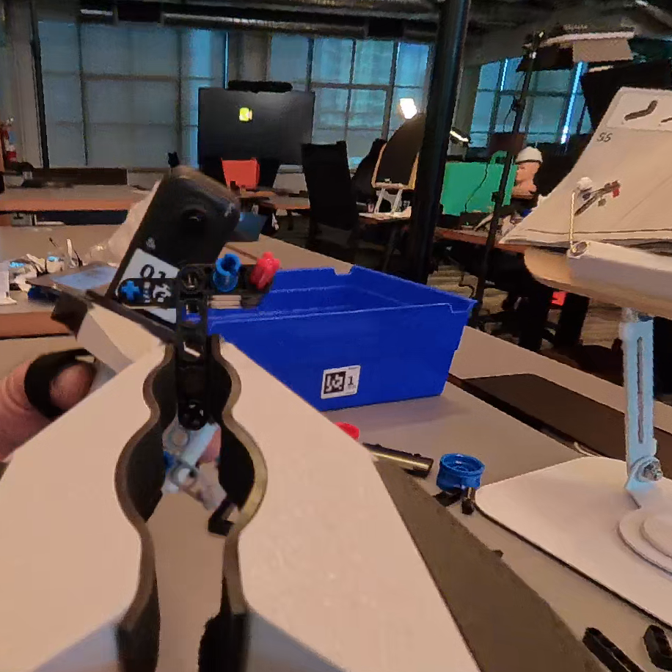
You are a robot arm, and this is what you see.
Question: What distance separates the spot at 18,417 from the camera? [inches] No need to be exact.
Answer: I'd say 11in.

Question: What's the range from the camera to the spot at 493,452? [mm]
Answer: Approximately 543mm.

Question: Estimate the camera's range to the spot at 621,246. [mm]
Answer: I'd say 416mm.

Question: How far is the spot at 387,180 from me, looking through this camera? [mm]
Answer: Its depth is about 3487mm.

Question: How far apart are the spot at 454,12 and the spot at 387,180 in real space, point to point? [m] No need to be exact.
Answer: Around 2.34m, point to point.

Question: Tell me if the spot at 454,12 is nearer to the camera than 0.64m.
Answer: no

